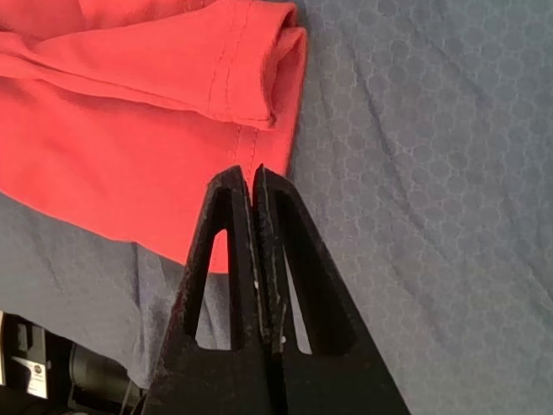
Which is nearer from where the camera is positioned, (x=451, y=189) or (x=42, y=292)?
(x=451, y=189)

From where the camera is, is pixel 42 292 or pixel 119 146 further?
pixel 42 292

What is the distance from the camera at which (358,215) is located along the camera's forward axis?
0.22 metres

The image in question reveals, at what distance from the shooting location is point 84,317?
0.31 metres

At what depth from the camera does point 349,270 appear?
0.764ft

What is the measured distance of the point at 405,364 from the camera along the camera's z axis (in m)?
0.24

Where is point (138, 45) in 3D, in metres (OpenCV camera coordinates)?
(-0.055, -0.064, 0.210)

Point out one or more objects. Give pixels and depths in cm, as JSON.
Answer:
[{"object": "hemmed sleeve", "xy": [249, 66], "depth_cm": 19.2}]

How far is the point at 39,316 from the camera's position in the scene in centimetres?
32.5

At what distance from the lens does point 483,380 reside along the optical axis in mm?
236

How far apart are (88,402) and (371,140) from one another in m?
0.70

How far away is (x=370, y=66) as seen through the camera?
208 mm

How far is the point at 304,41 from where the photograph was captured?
205 mm

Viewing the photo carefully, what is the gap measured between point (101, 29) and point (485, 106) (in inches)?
6.07

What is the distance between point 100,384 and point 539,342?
2.180 feet

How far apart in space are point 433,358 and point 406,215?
0.208 ft

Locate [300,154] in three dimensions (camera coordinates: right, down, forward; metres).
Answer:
(0.008, -0.021, 0.222)
